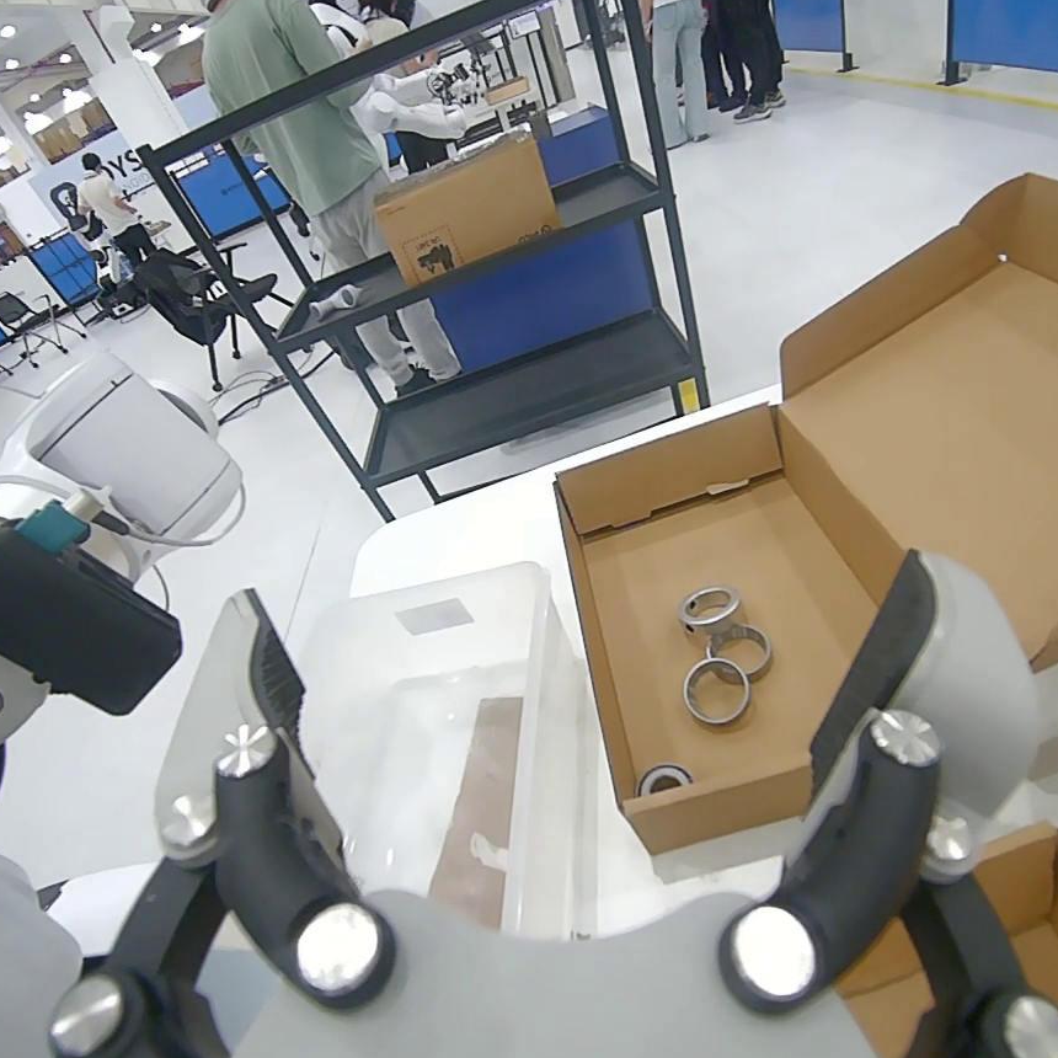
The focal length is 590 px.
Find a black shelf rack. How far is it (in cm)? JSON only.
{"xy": [636, 356], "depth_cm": 143.9}
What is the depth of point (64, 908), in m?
0.813
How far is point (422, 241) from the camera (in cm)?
108.2
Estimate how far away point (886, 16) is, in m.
3.854
